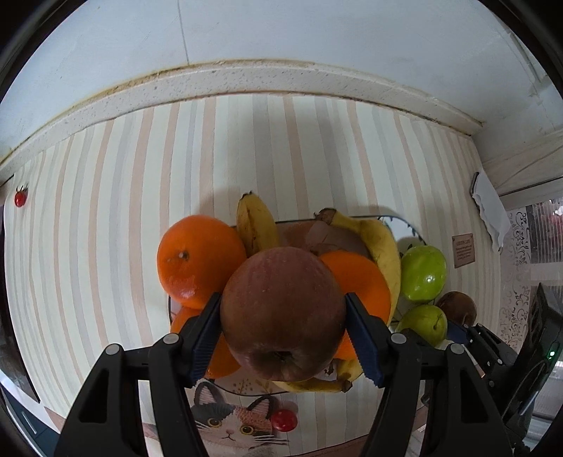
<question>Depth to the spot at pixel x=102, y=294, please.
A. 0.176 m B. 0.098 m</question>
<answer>A</answer>
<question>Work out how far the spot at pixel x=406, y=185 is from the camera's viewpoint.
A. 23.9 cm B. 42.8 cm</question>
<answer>A</answer>
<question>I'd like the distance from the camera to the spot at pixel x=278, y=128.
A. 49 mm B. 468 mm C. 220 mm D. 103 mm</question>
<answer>C</answer>
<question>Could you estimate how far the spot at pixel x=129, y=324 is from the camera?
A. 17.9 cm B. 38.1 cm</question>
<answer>A</answer>
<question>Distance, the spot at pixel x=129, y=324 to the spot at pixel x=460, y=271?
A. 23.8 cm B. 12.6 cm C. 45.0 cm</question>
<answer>C</answer>
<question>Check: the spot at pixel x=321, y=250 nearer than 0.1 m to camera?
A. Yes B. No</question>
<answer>B</answer>
